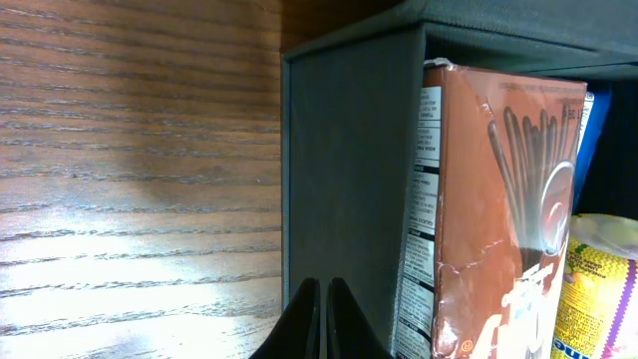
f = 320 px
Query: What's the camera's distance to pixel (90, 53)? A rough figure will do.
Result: 4 inches
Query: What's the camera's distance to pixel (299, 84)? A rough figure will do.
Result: 5 inches
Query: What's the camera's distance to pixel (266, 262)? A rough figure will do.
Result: 6 inches
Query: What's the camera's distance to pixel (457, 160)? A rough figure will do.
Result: 3 inches
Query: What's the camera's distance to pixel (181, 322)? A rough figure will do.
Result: 6 inches
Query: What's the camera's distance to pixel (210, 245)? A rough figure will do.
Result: 6 inches
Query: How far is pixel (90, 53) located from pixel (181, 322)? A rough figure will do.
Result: 5 inches
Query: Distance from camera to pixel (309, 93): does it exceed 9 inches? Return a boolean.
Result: False
